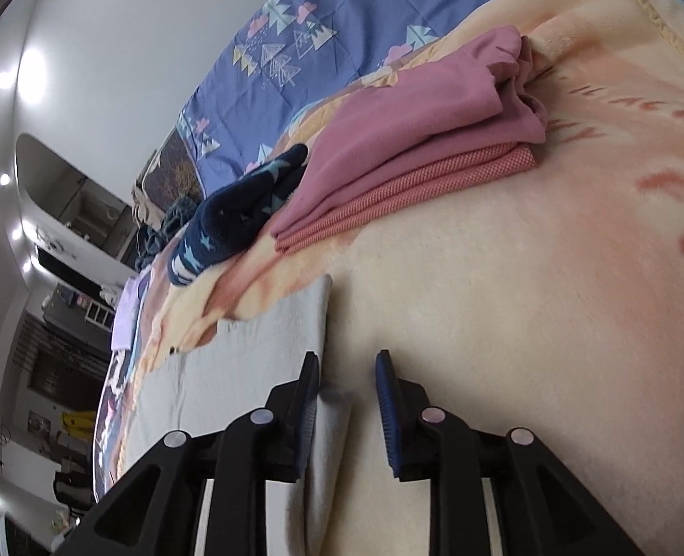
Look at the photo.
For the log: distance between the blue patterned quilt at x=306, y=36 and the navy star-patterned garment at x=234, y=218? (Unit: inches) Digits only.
27.4
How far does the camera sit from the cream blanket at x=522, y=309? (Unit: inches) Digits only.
3.4
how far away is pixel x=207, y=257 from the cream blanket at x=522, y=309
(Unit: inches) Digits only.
14.9
